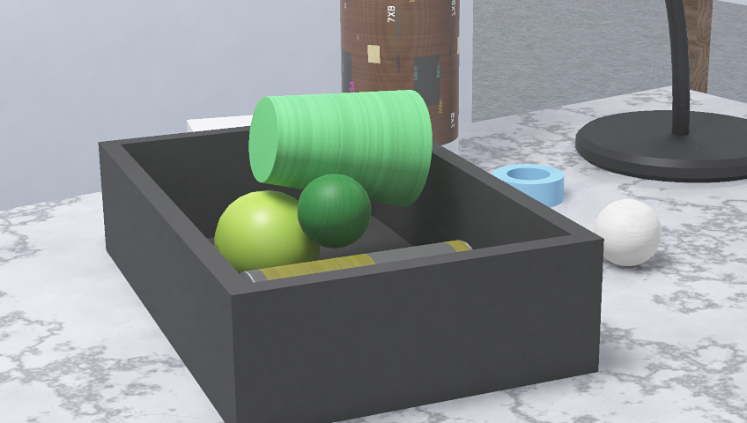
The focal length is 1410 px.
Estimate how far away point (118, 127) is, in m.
1.435
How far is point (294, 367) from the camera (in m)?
0.677
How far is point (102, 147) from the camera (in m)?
0.906
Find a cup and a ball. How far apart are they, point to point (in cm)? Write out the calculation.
Cup: at (344, 142), depth: about 81.3 cm
Ball: at (334, 211), depth: about 78.9 cm
Difference in the image plane: about 4.0 cm
Depth difference = 81.3 - 78.9 = 2.4 cm
Distance = sqrt(difference in the image plane^2 + depth difference^2) = sqrt(4.0^2 + 2.4^2) = 4.7 cm
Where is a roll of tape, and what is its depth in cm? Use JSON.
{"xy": [535, 181], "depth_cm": 101.6}
